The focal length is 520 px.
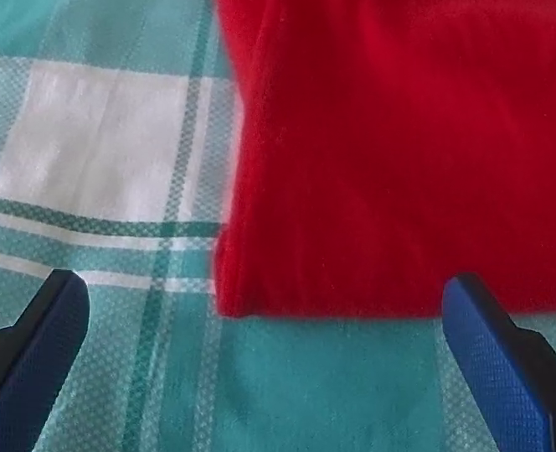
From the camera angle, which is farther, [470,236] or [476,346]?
[470,236]

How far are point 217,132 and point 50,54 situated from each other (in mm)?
89

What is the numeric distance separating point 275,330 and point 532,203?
110 mm

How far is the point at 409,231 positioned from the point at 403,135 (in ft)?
0.130

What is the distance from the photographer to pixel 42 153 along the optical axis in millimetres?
195

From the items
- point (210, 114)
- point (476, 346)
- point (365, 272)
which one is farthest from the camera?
point (210, 114)

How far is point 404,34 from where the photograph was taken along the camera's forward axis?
0.219m

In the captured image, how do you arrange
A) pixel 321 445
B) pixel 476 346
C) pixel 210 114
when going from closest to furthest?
pixel 476 346
pixel 321 445
pixel 210 114

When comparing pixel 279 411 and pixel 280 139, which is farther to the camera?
pixel 280 139

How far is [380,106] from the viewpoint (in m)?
0.199

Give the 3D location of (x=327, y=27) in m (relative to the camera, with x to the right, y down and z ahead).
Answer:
(0.023, -0.088, 0.217)

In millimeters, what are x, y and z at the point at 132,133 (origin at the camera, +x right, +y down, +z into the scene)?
(-60, -37, 206)

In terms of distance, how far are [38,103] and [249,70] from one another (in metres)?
0.094

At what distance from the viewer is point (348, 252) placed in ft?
0.579

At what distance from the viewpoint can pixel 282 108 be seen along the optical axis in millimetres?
195

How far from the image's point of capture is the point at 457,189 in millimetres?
188

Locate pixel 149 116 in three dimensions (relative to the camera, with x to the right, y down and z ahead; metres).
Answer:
(-0.055, -0.046, 0.211)

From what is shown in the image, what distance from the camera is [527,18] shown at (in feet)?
0.759

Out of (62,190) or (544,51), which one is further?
(544,51)

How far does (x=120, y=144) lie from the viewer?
0.203 metres

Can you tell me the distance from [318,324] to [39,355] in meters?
0.100

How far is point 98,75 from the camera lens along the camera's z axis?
0.215m

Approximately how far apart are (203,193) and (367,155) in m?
0.064
